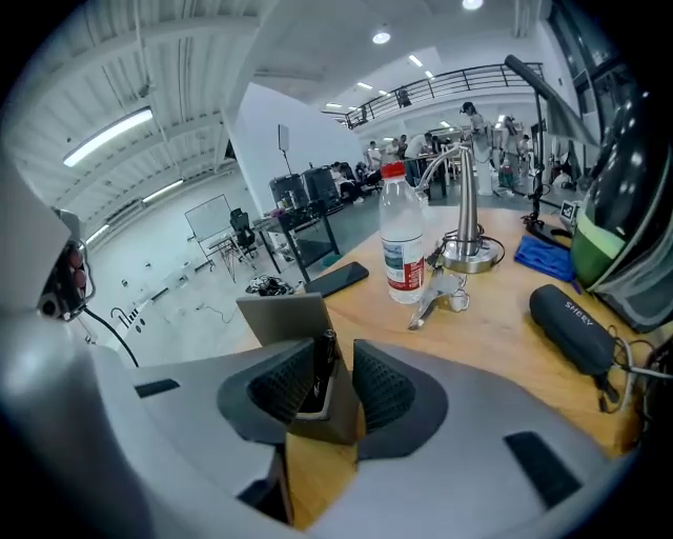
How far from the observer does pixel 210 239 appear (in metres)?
3.948

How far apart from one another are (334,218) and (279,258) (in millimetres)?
1420

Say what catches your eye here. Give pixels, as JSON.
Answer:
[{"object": "dark pen", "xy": [322, 362]}]

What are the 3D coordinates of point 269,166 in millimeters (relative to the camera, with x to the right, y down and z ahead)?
(-1194, -1832, 2518)

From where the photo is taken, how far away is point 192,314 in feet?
7.346

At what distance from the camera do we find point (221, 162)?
11.099 feet

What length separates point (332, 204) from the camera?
3439 millimetres

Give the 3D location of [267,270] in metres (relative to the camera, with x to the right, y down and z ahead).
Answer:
(-1.203, 0.059, 2.719)

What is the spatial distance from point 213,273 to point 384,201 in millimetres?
4599

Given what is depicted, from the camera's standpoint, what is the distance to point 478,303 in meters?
0.211

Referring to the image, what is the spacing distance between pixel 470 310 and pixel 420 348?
11.3cm

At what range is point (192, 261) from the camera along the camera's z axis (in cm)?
393.5

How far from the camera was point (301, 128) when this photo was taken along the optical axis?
2.847 m

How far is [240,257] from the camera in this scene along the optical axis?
3.540m

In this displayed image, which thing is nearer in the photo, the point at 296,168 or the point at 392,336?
the point at 392,336

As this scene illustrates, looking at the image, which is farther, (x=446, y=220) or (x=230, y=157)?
(x=230, y=157)

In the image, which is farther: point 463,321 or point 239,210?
point 239,210

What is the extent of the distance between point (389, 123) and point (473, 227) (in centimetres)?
560.4
